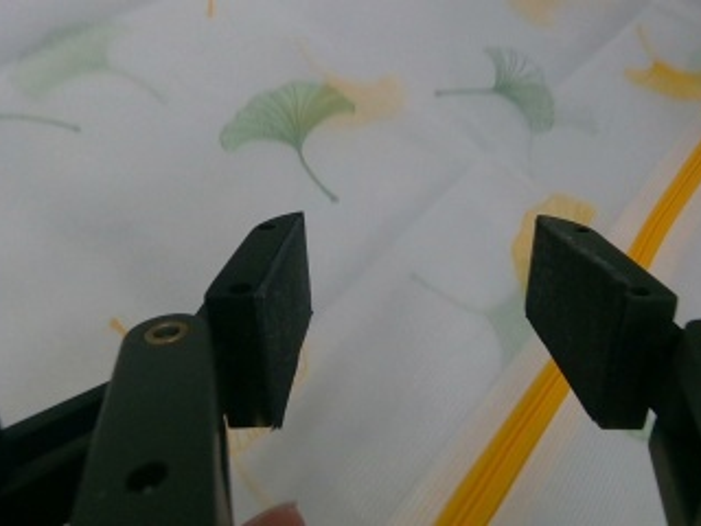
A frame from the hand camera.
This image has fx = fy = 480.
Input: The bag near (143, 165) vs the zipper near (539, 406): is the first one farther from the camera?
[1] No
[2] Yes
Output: [2] Yes
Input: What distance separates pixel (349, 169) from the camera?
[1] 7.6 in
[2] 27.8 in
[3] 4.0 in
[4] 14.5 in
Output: [1] 7.6 in
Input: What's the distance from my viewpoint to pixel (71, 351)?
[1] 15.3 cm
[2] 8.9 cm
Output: [1] 15.3 cm
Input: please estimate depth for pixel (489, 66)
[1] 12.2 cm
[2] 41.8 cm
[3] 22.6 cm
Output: [3] 22.6 cm
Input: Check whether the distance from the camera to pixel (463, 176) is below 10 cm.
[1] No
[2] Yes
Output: [1] No
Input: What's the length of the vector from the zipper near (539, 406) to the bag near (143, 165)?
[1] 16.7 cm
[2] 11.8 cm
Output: [1] 16.7 cm
